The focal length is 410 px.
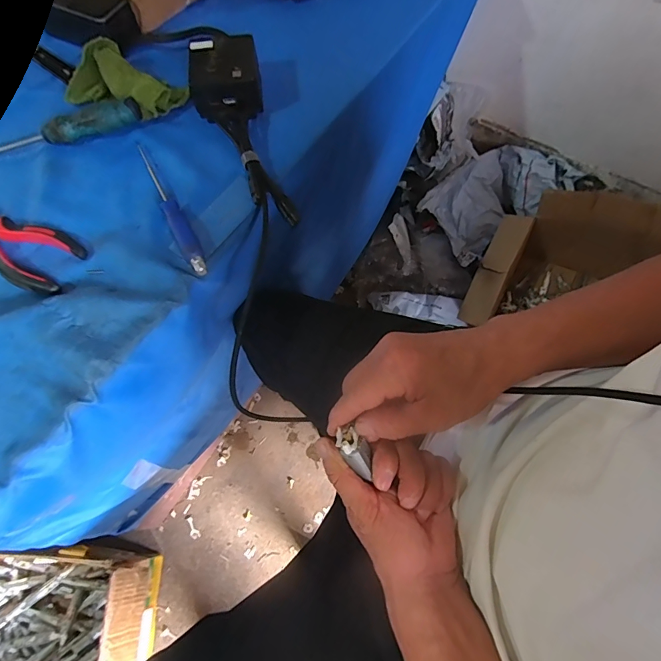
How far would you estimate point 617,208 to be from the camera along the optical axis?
2.494ft

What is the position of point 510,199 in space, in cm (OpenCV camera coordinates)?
(41.6, -30.4, 94.0)

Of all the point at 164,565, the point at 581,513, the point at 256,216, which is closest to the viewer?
the point at 581,513

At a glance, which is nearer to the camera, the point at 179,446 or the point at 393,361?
the point at 393,361

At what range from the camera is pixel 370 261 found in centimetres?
105.1

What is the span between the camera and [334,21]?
54.0 centimetres

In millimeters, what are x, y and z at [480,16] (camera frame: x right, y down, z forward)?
(274, -574, 740)

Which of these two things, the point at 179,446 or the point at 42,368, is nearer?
the point at 42,368

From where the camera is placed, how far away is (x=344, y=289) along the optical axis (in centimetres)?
109.3

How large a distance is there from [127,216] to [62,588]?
0.822m

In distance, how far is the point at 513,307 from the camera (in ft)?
3.233

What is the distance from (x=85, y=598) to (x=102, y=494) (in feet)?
1.440

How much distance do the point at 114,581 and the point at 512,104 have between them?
116.9 cm

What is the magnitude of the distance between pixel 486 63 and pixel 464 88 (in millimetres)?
62

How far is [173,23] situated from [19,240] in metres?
0.365

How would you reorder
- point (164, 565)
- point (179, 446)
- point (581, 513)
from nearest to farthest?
point (581, 513)
point (179, 446)
point (164, 565)

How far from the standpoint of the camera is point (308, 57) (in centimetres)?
51.8

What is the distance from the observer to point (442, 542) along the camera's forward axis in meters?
0.294

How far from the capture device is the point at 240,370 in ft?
2.452

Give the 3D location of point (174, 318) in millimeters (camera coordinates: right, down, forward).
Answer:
(-152, -12, 395)

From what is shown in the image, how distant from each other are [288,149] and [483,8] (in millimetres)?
561

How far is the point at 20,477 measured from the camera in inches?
12.84
